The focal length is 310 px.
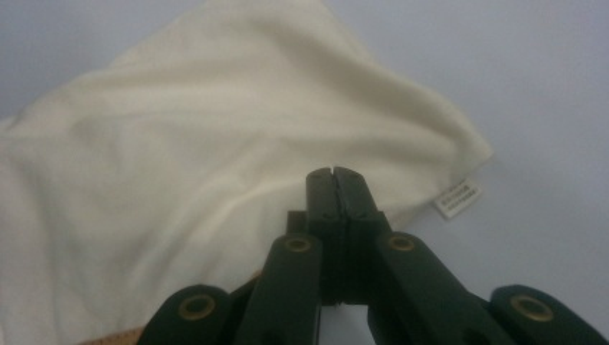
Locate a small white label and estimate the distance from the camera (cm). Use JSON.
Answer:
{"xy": [457, 197], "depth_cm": 12.9}

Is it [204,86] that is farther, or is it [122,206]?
[204,86]

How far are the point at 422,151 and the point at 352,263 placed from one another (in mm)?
41

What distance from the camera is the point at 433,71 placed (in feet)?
0.488

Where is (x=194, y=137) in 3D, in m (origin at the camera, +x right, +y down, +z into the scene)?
(-0.038, -0.012, 0.108)

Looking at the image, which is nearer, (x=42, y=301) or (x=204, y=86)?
(x=42, y=301)

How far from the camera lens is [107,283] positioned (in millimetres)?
90

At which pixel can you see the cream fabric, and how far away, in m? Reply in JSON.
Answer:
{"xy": [178, 178], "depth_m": 0.103}

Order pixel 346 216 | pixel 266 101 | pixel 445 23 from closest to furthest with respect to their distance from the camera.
1. pixel 346 216
2. pixel 266 101
3. pixel 445 23

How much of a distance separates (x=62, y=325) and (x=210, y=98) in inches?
3.34

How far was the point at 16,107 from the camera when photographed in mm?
157

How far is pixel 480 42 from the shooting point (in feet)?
0.498

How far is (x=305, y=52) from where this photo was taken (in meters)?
0.116

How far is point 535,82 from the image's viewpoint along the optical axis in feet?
0.471

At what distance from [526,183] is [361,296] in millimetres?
97

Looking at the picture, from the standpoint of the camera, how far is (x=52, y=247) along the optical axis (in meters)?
0.094

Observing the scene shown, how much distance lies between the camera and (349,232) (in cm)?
7.6

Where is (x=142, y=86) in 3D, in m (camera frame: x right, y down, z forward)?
(-0.064, -0.034, 0.123)
